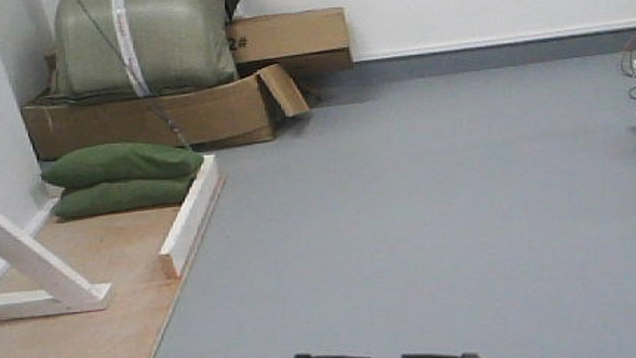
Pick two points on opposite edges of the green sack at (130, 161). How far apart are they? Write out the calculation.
Actual size: about 47.9 cm
Edge pixels: (43, 171), (200, 154)
Size in pixels = sqrt((200 - 43)^2 + (171 - 154)^2) = 158 px
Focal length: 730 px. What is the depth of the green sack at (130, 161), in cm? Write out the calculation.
Depth = focal length * actual size / size in pixels = 730 * 47.9 / 158 = 221.3 cm
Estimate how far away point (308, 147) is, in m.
2.683
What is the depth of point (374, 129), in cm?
276.6
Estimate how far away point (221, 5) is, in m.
2.794
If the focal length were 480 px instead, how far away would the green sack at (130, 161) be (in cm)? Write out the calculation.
Depth = focal length * actual size / size in pixels = 480 * 47.9 / 158 = 145.5 cm
